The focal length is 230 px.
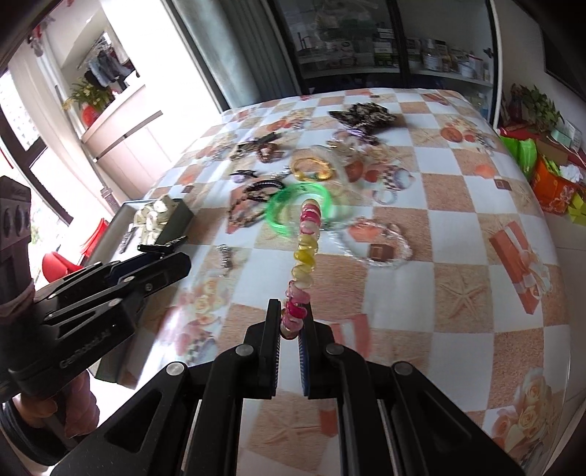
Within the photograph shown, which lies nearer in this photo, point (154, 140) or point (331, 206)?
point (331, 206)

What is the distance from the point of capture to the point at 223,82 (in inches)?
21.55

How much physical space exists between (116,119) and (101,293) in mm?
1411

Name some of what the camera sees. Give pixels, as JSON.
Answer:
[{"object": "beaded bracelet", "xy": [304, 253]}]

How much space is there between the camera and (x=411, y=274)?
0.182 meters

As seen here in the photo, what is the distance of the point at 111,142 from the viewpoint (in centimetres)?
103.1

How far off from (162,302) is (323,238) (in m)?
0.216

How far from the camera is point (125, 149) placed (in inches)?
42.21

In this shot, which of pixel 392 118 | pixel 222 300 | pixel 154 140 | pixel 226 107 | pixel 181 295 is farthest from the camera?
pixel 154 140

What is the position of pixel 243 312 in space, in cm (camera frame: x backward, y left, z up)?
(-21.4, 4.4, -6.2)

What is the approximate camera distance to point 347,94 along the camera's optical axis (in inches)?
18.15

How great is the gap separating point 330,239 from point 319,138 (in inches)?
8.69

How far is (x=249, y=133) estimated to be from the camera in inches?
18.03

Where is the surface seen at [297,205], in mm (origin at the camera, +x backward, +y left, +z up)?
(-273, -13, 55)

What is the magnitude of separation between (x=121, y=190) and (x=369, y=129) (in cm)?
195.4

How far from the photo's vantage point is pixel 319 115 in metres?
0.414

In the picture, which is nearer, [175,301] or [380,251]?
[380,251]

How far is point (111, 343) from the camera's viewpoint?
0.075 meters
